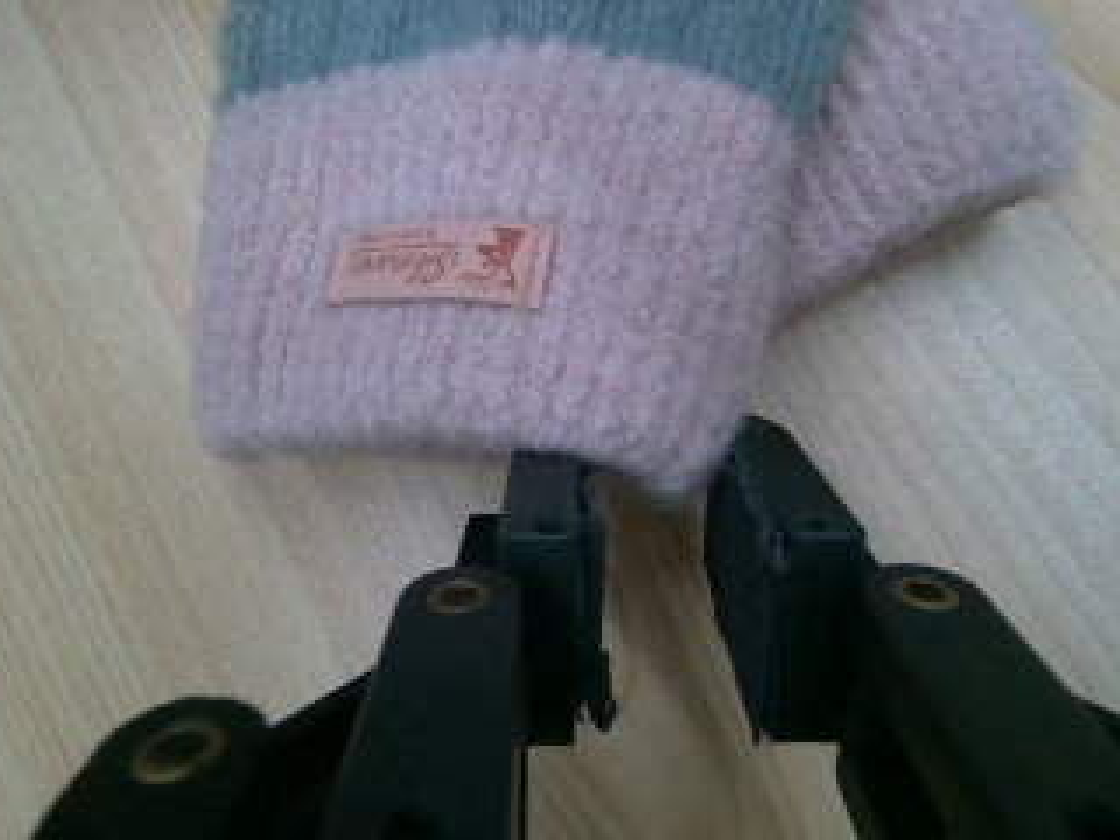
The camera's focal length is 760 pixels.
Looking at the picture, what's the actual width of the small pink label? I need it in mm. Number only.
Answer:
11
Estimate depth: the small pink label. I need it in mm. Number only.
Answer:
100
